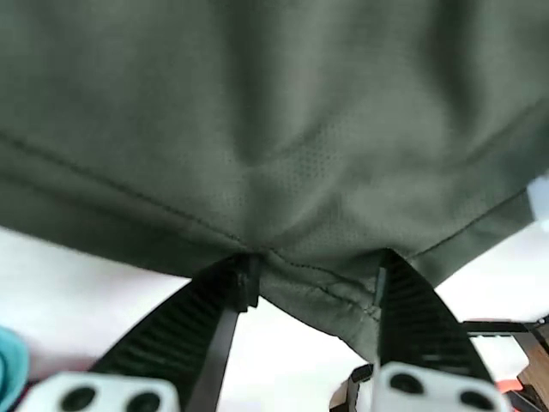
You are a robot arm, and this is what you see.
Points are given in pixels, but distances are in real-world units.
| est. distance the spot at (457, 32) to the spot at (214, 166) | 2.6 inches |
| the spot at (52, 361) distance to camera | 5.8 inches |
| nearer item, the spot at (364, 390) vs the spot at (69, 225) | The spot at (69, 225) |
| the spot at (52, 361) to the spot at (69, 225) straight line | 3.0 inches |
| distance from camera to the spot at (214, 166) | 3.9 inches |
